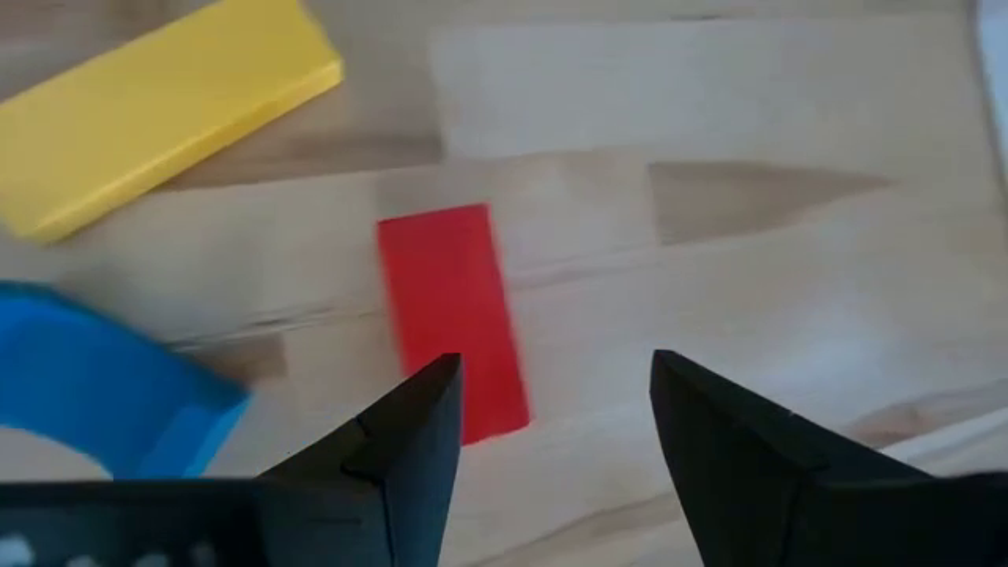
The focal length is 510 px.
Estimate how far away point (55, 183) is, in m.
0.122
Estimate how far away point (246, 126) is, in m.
0.140
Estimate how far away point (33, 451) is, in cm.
12.9
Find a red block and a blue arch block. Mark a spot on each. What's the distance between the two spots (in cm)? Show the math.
Red block: at (438, 257), depth: about 13.2 cm
Blue arch block: at (106, 394), depth: about 12.2 cm
Offset in the image plane: about 8.7 cm
Depth offset = 13.2 - 12.2 = 1.0 cm
Straight-line distance = sqrt(offset in the image plane^2 + depth offset^2) = sqrt(8.7^2 + 1.0^2) = 8.8 cm
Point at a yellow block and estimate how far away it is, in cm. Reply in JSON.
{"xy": [142, 111], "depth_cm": 12.8}
